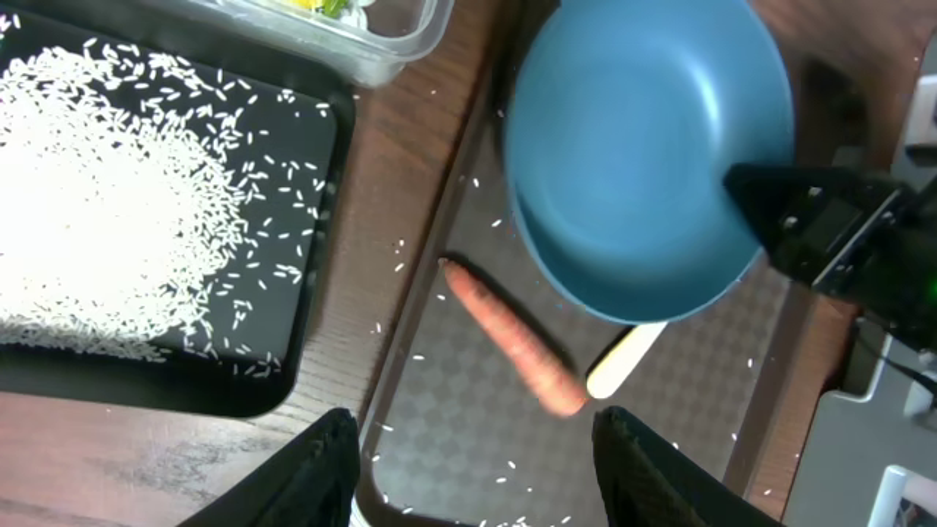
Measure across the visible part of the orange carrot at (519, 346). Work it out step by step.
Physical size ~ 14.0 cm
Edges: (442, 259), (576, 411)
Size in the image = sqrt((576 - 442)**2 + (411 - 259)**2) = 203 px
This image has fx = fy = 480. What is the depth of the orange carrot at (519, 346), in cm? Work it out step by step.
Distance = focal length * physical size / size in the image = 480 * 14.0 / 203 = 33.1 cm
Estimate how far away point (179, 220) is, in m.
0.260
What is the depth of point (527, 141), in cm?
28.9
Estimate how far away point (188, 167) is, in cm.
25.9
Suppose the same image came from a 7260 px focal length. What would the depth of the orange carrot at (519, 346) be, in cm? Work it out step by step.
Distance = focal length * physical size / size in the image = 7260 * 14.0 / 203 = 500.7 cm
